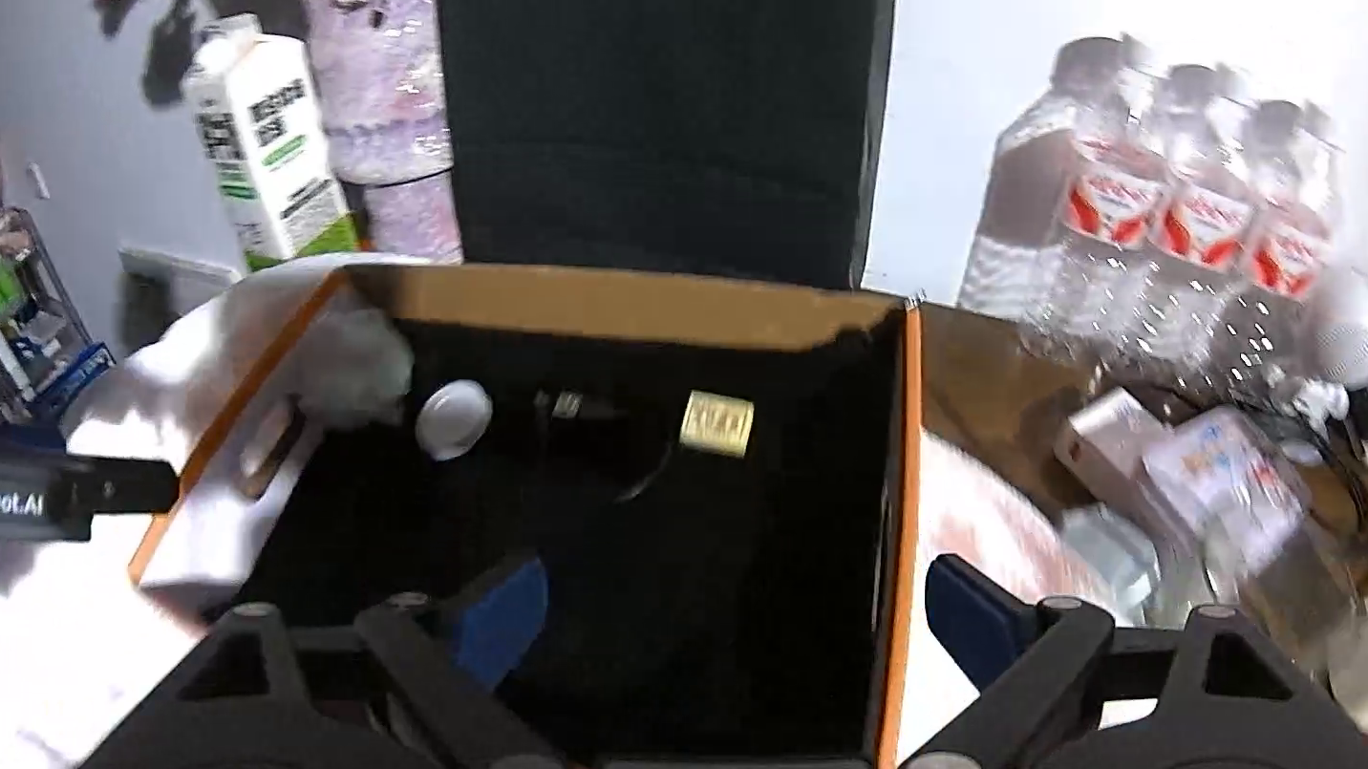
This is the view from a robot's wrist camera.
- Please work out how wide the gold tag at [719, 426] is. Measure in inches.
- 1.3 inches
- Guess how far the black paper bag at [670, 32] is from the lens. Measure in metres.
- 0.329 metres
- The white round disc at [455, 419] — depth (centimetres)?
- 34.7 centimetres
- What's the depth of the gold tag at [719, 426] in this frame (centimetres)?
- 33.8 centimetres
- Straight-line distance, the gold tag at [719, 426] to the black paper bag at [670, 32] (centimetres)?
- 20.2 centimetres
